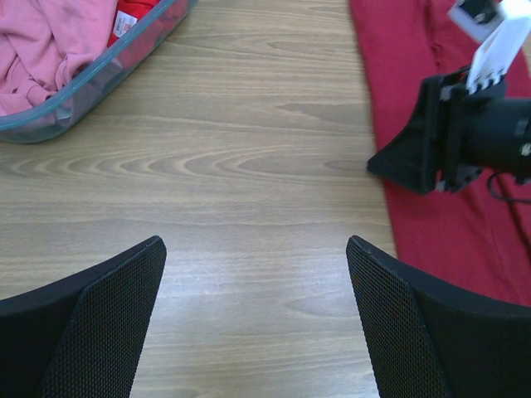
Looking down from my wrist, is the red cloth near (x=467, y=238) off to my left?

No

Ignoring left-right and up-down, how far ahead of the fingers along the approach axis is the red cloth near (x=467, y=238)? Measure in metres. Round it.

About 0.11 metres

